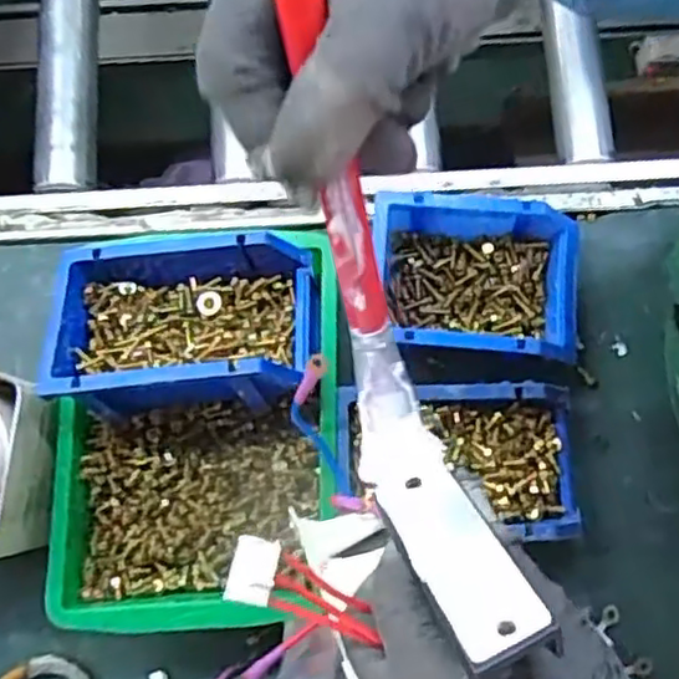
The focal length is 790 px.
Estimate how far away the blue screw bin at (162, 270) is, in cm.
51.0
